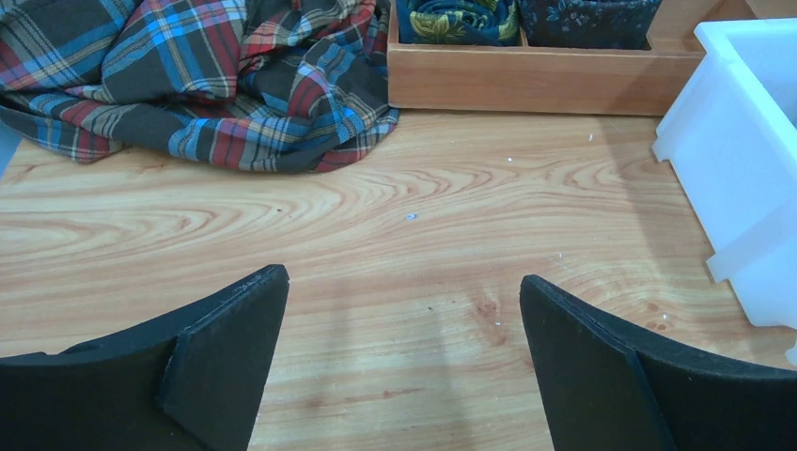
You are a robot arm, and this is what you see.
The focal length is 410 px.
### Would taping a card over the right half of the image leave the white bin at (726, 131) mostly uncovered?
No

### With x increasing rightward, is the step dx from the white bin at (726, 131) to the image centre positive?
No

